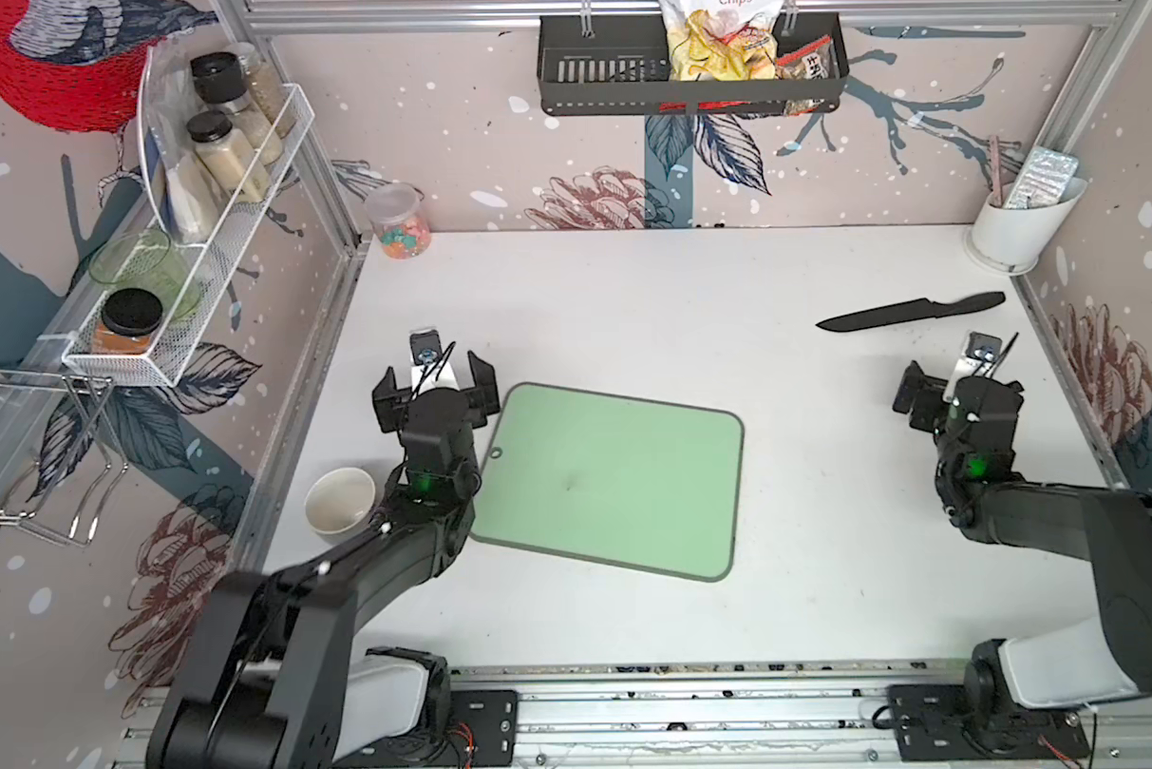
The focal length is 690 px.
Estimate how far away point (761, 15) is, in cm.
86.7
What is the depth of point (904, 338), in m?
1.081
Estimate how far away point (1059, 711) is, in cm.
63.4
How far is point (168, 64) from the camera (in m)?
0.702
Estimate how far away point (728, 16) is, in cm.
85.7
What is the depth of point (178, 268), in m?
0.693
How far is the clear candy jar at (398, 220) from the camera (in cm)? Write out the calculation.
Edge pixels: (391, 180), (406, 259)
Physical span ~ 13.5 cm
Span in pixels = sqrt((406 - 391)**2 + (259 - 180)**2) = 80 px
Depth = focal length * physical span / span in pixels = 690 * 13.5 / 80 = 116.4 cm
